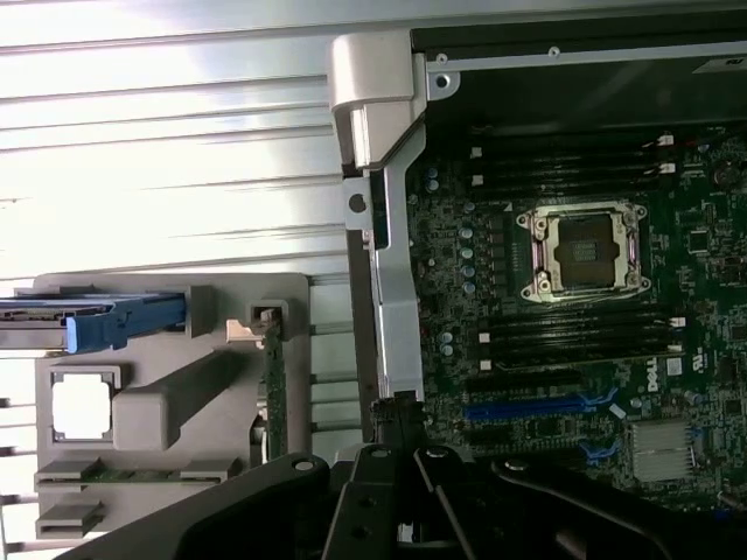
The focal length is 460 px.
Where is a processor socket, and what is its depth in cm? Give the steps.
Pixel: (585, 244)
Edges: (532, 255), (638, 248)
Span in pixels = sqrt((638 - 532)**2 + (255 - 248)**2) = 106 px
Real span ~ 8.2 cm
Depth = focal length * real span / span in pixels = 460 * 8.2 / 106 = 35.6 cm
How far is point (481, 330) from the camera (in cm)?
33.7
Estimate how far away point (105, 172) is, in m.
0.367
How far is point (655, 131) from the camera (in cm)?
34.6
